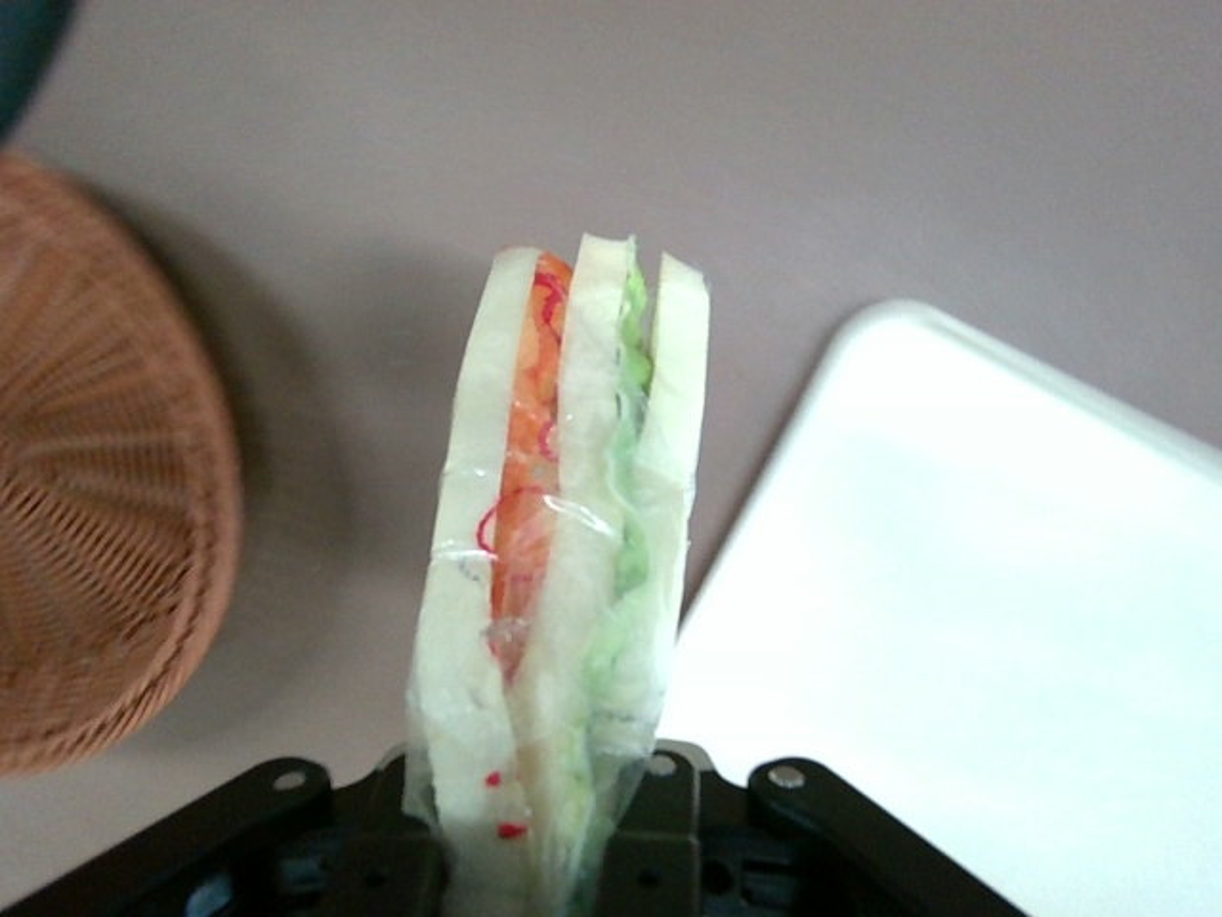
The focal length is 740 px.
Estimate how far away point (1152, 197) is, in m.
0.32
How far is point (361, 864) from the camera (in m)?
0.09
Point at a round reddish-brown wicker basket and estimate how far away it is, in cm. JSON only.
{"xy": [121, 491], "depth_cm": 35.2}
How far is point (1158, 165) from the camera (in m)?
0.32
